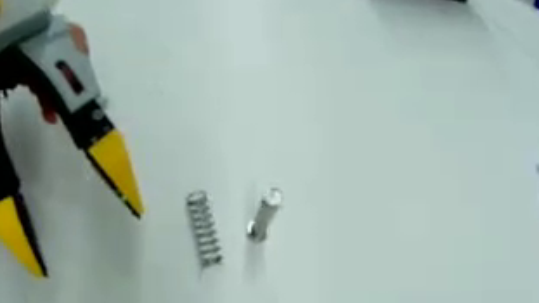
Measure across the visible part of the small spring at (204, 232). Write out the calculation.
True size ~ 5.1 cm
Edge pixels: (195, 193), (212, 264)
Size in the image = sqrt((212 - 195)**2 + (264 - 193)**2) = 73 px
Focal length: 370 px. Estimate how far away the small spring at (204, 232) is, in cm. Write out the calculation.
Depth = focal length * true size / size in the image = 370 * 5.1 / 73 = 25.8 cm
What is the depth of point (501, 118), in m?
0.361
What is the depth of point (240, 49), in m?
0.345
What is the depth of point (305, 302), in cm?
24.3
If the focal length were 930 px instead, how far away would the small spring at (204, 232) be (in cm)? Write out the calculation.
Depth = focal length * true size / size in the image = 930 * 5.1 / 73 = 65.0 cm
